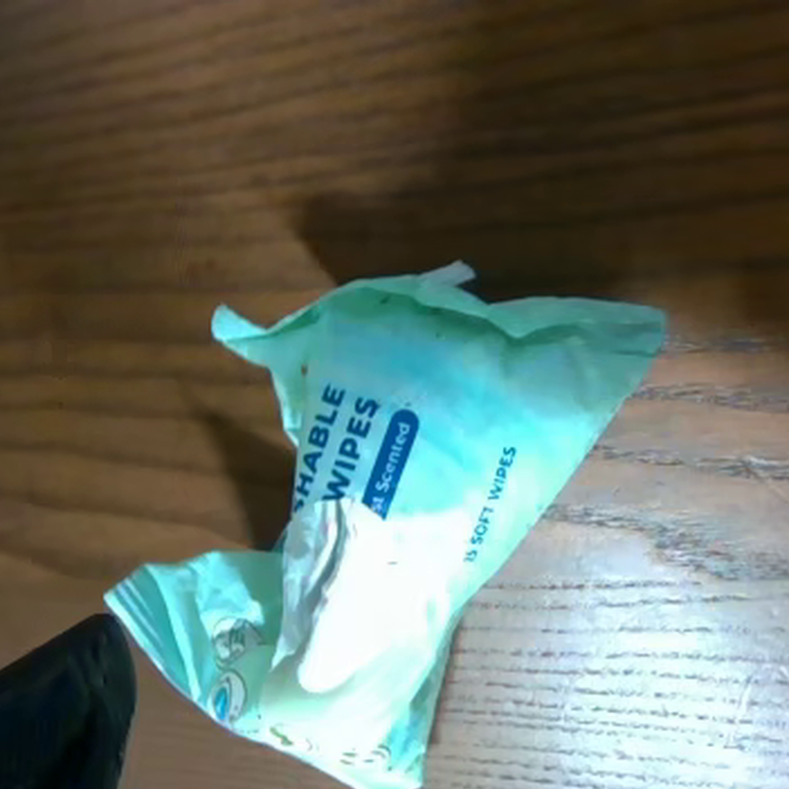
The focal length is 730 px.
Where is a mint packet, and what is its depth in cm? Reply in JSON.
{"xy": [450, 392], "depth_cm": 12.0}
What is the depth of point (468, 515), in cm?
12.3
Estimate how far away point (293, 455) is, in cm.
17.7
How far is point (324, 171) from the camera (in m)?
0.161
